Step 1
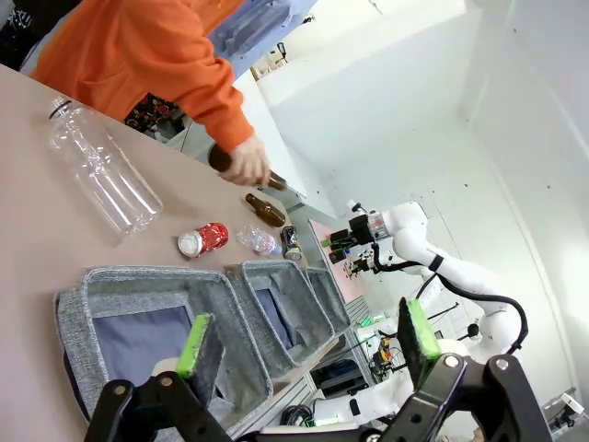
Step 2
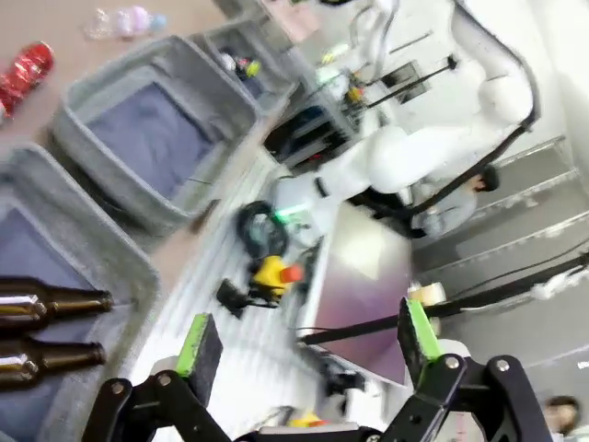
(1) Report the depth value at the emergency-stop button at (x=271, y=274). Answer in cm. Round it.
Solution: 74 cm.
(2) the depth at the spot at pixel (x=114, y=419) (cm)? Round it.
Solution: 7 cm.
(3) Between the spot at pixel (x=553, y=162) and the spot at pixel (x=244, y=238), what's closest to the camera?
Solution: The spot at pixel (x=244, y=238).
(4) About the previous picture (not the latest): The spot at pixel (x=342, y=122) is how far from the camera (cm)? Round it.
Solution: 272 cm.
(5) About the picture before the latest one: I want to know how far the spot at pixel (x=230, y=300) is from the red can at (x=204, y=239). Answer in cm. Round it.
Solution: 14 cm.
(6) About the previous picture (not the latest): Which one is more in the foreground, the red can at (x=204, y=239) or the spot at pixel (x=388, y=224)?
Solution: The red can at (x=204, y=239).
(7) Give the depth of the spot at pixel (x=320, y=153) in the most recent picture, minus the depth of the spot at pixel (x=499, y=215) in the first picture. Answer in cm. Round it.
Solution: -91 cm.
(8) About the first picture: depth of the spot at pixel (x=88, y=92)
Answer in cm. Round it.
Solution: 52 cm.
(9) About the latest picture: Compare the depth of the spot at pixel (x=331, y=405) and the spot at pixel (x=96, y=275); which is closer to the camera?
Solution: The spot at pixel (x=96, y=275).
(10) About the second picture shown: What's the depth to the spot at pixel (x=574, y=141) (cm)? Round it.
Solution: 252 cm.
